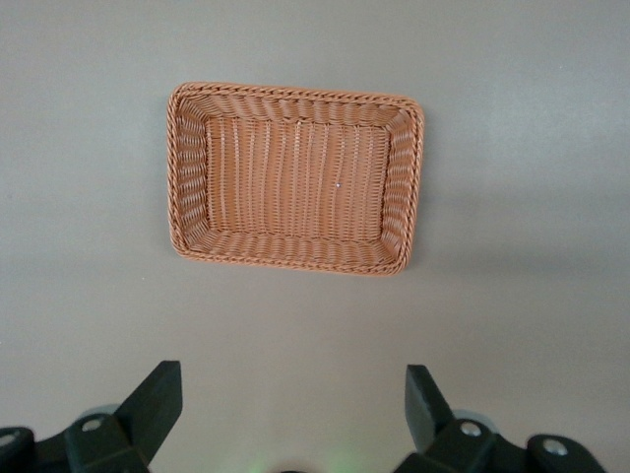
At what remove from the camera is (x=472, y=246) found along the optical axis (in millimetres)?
592

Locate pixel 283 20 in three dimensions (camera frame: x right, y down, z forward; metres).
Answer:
(-0.050, -0.312, 0.536)

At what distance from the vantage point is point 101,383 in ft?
2.205

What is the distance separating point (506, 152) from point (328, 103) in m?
0.274

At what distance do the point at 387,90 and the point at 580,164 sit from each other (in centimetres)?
30.6

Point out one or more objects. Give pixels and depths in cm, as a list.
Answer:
- brown basket (295,176): 57.9 cm

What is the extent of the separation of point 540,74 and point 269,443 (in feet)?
2.422

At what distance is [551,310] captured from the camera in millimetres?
607

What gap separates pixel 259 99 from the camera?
0.511m

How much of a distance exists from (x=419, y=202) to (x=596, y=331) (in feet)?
1.181

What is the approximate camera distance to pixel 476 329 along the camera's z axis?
61.9 cm

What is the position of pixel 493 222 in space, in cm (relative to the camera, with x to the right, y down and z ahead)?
(26.9, -2.8, 58.2)

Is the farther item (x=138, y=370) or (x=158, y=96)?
(x=138, y=370)

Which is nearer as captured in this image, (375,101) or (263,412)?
(375,101)

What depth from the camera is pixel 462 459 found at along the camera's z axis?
0.092 m

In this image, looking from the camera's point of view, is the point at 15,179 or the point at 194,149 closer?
the point at 194,149

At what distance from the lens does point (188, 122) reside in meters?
0.541

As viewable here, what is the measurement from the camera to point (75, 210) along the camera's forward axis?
1.995 ft
